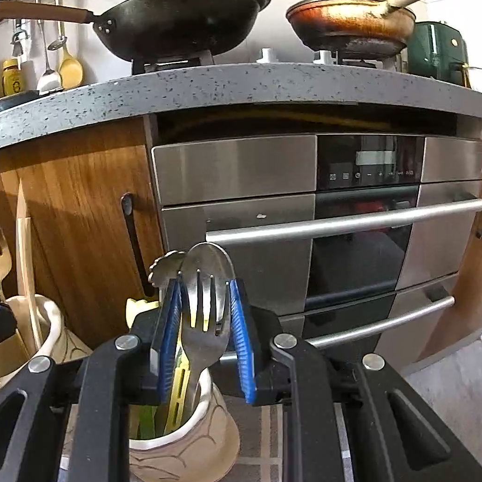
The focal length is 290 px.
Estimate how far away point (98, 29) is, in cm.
42.9
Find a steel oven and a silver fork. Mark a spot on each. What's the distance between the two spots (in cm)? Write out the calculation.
Steel oven: pixel (335, 229), depth: about 32.3 cm
Silver fork: pixel (202, 343), depth: about 11.9 cm
Difference across the image: about 16.6 cm
Depth difference = 32.3 - 11.9 = 20.4 cm
Straight-line distance = sqrt(difference across the image^2 + depth difference^2) = sqrt(16.6^2 + 20.4^2) = 26.3 cm
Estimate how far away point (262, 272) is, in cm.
39.9
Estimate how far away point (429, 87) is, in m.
0.26
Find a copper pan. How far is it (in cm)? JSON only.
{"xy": [358, 25], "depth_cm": 40.5}
